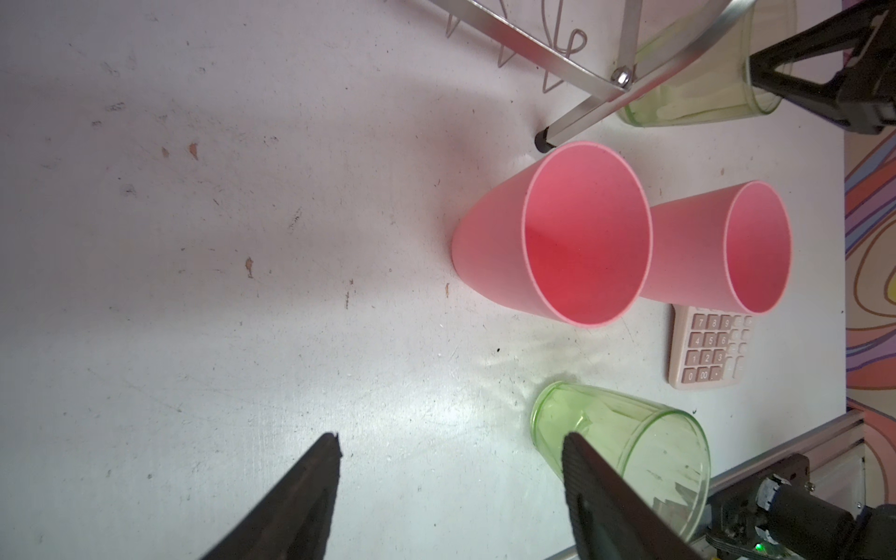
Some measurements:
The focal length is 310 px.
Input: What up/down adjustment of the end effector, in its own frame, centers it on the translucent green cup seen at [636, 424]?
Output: down 6.5 cm
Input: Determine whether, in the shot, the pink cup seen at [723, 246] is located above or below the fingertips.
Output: above
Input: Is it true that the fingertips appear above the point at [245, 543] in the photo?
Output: yes
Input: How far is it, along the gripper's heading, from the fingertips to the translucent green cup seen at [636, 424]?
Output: about 6.2 cm
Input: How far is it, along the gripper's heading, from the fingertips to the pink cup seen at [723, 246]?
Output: about 10.7 cm
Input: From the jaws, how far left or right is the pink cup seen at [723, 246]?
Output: right 16.2 cm
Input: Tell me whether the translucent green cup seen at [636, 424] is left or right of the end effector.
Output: right
